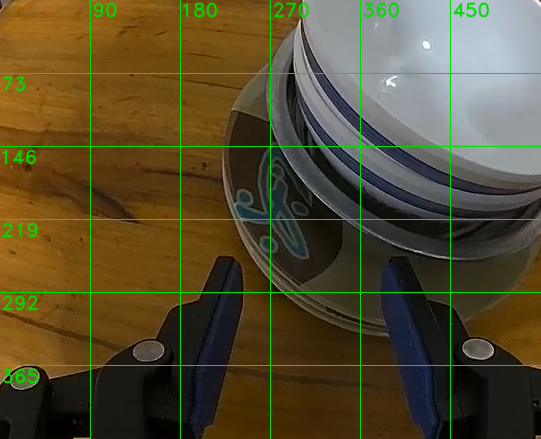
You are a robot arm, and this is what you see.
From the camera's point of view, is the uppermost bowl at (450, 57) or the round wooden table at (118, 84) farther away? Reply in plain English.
The round wooden table, I'd say.
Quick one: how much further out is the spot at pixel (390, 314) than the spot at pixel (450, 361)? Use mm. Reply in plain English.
Estimated 30 millimeters.
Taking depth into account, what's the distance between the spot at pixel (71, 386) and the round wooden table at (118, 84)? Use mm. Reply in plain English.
Roughly 189 millimeters.
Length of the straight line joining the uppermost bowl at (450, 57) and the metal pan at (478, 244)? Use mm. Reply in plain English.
About 90 millimeters, straight-line.
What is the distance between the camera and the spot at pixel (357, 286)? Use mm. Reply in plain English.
The spot at pixel (357, 286) sits about 149 millimeters away.
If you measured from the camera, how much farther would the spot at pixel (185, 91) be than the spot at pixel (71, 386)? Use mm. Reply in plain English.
147 millimeters more distance.
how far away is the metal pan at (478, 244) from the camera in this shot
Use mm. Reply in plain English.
Roughly 124 millimeters.
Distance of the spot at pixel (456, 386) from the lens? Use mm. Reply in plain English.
About 73 millimeters.
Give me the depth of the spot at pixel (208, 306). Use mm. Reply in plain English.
Around 94 millimeters.
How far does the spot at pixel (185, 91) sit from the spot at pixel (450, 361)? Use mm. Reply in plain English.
Straight line: 196 millimeters.
